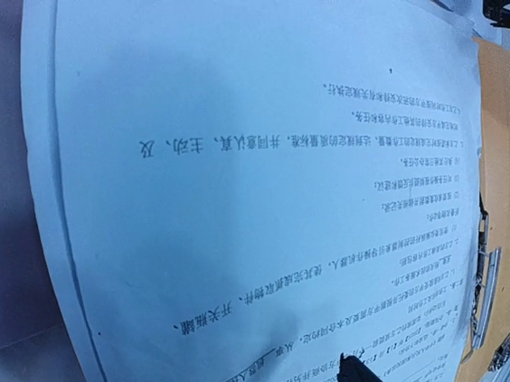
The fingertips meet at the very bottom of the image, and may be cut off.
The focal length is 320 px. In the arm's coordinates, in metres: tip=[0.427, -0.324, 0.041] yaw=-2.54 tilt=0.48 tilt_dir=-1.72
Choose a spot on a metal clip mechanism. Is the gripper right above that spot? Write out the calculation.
Metal clip mechanism: pixel (495, 361)
Spot straight below the gripper: (238, 371)
Gap right in the picture: about 0.294 m
Gap up in the picture: about -0.121 m (measured in the arm's xy plane; from this camera angle, the point appears above the landing spot)
Picture right, in the arm's axes = (cos(yaw), sin(yaw)) = (cos(-2.54), sin(-2.54)) = (-0.824, -0.566)
Picture up, in the arm's axes = (-sin(yaw), cos(yaw)) = (0.566, -0.824)
Move = gap right * picture right + gap up * picture up = 0.294 * (-0.824, -0.566) + (-0.121) * (0.566, -0.824) = (-0.311, -0.067) m
Goal = tip + move = (0.427, -0.324) + (-0.311, -0.067) = (0.116, -0.391) m
Length of the move = sqrt((-0.311)^2 + (-0.067)^2) = 0.318 m
Lined up (within 0.02 m)? 0.318 >= 0.02, so no
